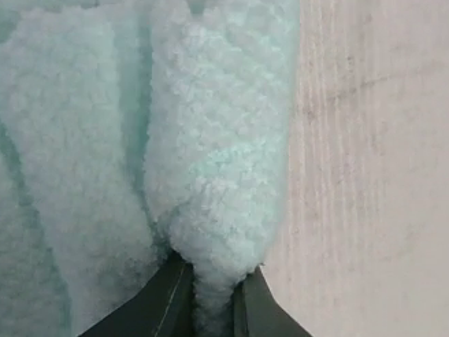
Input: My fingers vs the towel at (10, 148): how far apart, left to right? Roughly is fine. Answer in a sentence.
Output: The lateral offset of the towel at (10, 148) from the gripper fingertips is 2 inches left.
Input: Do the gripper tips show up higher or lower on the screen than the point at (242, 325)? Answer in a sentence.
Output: The gripper tips are higher in the image.
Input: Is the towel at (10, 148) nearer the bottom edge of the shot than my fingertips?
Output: No.
